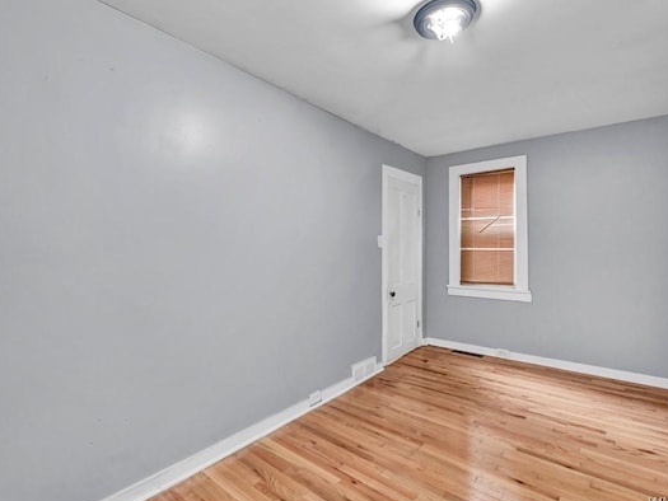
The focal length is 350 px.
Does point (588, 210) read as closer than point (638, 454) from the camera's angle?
No

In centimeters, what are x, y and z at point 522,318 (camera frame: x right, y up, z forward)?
(211, -77, 404)

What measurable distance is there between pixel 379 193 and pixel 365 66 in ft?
5.04

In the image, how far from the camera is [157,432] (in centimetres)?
186

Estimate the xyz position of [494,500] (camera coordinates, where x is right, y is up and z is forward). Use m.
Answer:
(0.83, -1.30, 1.87)

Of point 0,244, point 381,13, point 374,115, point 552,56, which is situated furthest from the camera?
point 374,115

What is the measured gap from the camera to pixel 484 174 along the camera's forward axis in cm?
434

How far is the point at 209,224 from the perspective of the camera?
2.12m

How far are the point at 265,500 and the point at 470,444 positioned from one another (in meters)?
1.39

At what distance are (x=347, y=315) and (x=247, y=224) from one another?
1.40 metres

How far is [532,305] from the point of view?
13.0ft

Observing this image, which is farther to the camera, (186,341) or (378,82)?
(378,82)

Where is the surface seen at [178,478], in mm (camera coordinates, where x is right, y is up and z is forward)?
(-886, -1297, 1935)

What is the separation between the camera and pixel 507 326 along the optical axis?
13.5 ft

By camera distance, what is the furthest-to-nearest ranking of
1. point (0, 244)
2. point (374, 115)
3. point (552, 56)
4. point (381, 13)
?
point (374, 115) → point (552, 56) → point (381, 13) → point (0, 244)

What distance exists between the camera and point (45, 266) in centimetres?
147

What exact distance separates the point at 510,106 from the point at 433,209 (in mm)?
1767

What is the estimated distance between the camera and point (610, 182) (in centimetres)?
356

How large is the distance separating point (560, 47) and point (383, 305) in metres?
2.54

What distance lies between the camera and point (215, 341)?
2.15m

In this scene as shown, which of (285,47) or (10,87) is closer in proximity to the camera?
(10,87)

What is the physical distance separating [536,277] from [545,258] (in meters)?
0.23

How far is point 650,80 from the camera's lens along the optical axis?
2.60 meters
